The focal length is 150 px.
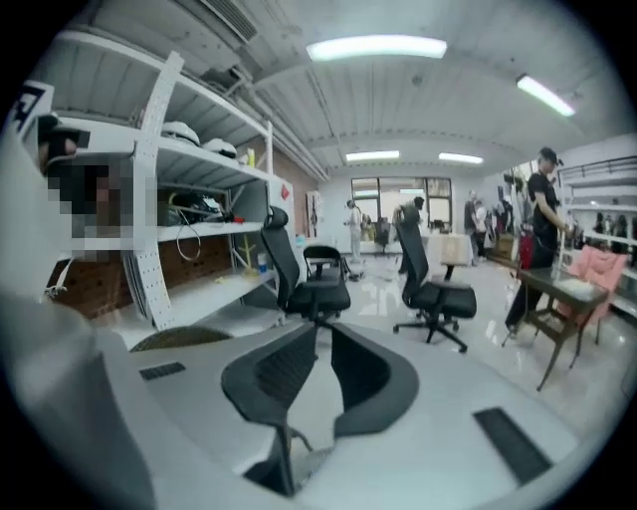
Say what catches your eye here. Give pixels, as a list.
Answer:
- dark table [557, 300]
- person [542, 223]

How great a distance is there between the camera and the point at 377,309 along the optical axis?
1.682 meters

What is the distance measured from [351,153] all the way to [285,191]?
2.303 m

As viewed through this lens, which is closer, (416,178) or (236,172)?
(236,172)

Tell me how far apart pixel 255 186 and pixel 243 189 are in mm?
147

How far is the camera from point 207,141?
1.010 meters

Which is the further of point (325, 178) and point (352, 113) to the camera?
point (325, 178)

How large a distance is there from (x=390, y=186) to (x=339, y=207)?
5.872ft

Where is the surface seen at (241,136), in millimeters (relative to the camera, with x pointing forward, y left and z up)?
(1089, 755, 1058)

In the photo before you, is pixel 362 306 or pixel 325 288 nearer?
pixel 325 288

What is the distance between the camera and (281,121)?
170.7 cm

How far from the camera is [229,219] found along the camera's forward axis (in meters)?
0.836

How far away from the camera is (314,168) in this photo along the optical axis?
144.58 inches

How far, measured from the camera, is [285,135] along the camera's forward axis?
2.129 metres

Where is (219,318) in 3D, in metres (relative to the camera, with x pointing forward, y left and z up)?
(1.255, 1.036, -0.674)

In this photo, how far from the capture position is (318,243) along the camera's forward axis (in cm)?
297.6

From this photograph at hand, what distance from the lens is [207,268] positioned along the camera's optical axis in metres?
1.269

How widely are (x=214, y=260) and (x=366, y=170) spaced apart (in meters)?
4.779
